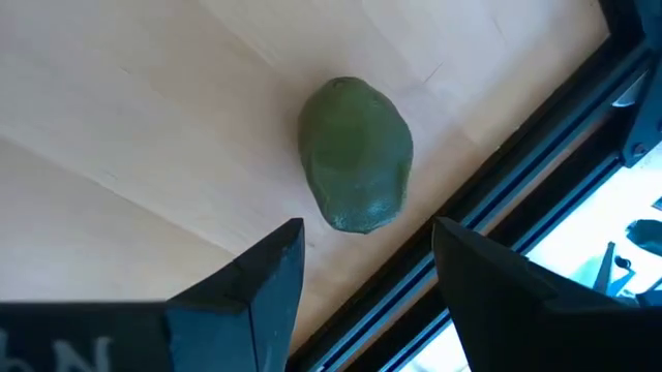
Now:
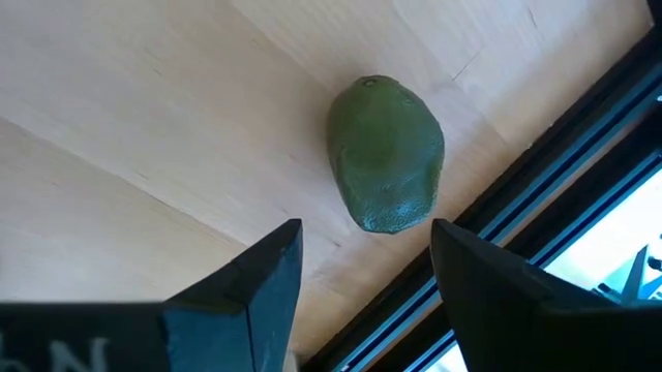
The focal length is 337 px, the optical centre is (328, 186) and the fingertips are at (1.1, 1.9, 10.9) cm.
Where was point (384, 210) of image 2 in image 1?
[355, 209]
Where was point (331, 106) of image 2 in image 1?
[302, 108]
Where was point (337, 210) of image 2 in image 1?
[310, 210]
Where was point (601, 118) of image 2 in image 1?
[563, 120]
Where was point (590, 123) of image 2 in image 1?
[552, 126]
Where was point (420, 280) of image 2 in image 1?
[393, 280]
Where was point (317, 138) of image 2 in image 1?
[289, 140]
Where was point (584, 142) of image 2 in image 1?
[549, 143]
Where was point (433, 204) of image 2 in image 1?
[403, 203]
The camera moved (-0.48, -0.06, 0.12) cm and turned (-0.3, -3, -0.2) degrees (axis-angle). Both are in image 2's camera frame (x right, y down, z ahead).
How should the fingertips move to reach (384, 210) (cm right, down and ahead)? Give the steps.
In image 1: (355, 209)
Lens distortion: small
Corrected for the turn = (355, 209) rotated by (0.3, 3, 0.2) degrees = (373, 207)
Shift in x = 373 - 384 = -11 px
Pixels from centre = 373 - 328 = 45 px
Depth = (focal length * move right - pixels from centre * move ahead) / shift = (337 * (-0.48) - 45 * 0.12) / (-11) = (-161.76 - 5.4) / (-11) = -167.16 / (-11) = 15.2 cm
Right of the camera = (x - centre x) * depth / focal length = (384 - 328) * 15.2 / 337 = 2.5 cm
Down from the camera = (y - centre y) * depth / focal length = (210 - 186) * 15.2 / 337 = 1.1 cm
Offset = (right, down, depth) - fingertips = (2.5, 1.1, 15.2) - (1.1, 1.9, 10.9) = (1.4, -0.8, 4.3) cm
Would the fingertips close on that exact spot? no
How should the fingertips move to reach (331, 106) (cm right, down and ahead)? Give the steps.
In image 1: (302, 108)
Lens distortion: small
Corrected for the turn = (302, 108) rotated by (0.3, 3, 0.2) degrees = (320, 106)
Shift in x = 320 - 331 = -11 px
Pixels from centre = 320 - 328 = -8 px
Depth = (focal length * move right - pixels from centre * move ahead) / shift = (337 * (-0.48) - (-8) * 0.12) / (-11) = (-161.76 - (-0.96)) / (-11) = -160.8 / (-11) = 14.6 cm
Right of the camera = (x - centre x) * depth / focal length = (331 - 328) * 14.6 / 337 = 0.1 cm
Down from the camera = (y - centre y) * depth / focal length = (106 - 186) * 14.6 / 337 = -3.5 cm
Offset = (right, down, depth) - fingertips = (0.1, -3.5, 14.6) - (1.1, 1.9, 10.9) = (-1.0, -5.4, 3.7) cm
Would the fingertips close on that exact spot? no
